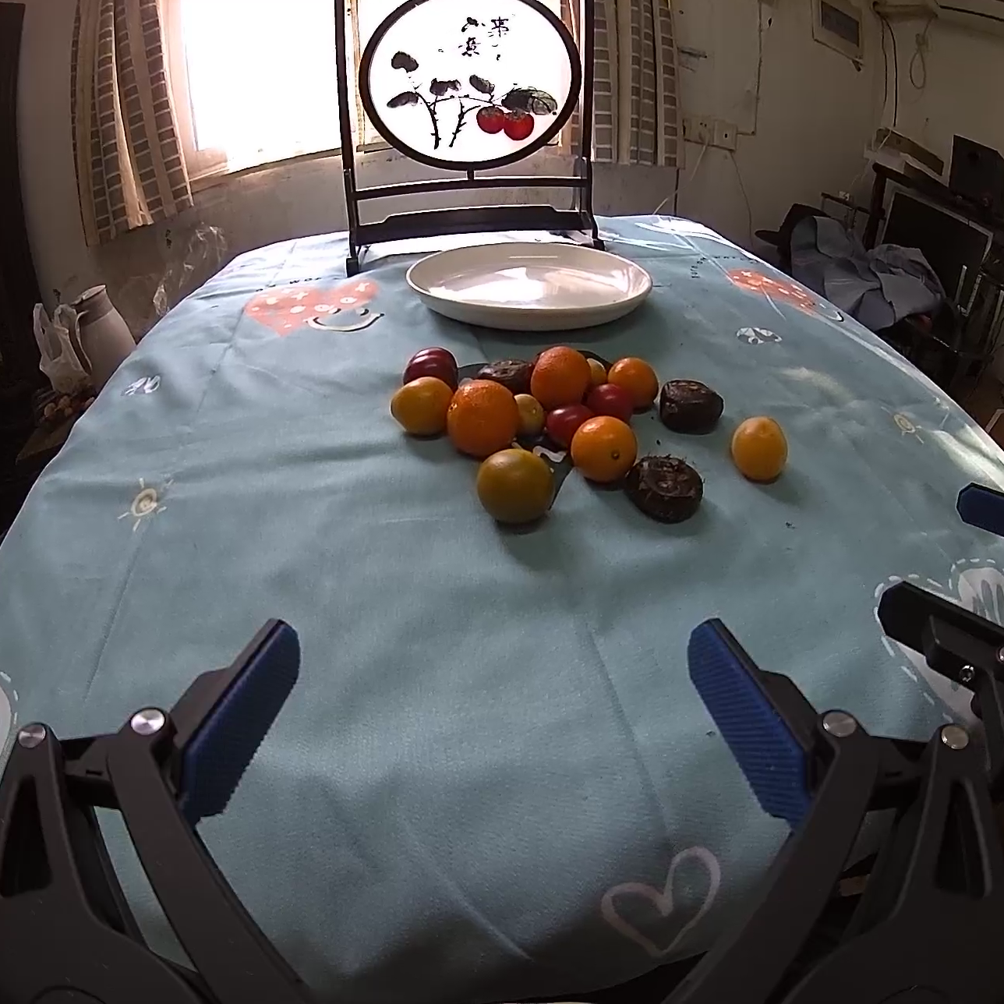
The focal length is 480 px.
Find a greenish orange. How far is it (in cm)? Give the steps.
Pixel: (514, 486)
Endpoints: (476, 487), (553, 487)
Size in pixels = 553 - 476 = 77 px
Real size ≈ 3.9 cm
Distance = focal length * real size / size in pixels = 480 * 3.9 / 77 = 24.3 cm
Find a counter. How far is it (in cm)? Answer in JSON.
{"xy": [350, 615], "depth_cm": 20.8}
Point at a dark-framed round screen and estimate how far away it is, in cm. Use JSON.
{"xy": [471, 93], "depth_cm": 49.4}
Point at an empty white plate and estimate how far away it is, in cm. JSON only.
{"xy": [530, 285], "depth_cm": 50.3}
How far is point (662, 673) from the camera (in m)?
0.18
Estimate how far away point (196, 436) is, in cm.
31.1
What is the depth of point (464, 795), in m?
0.14
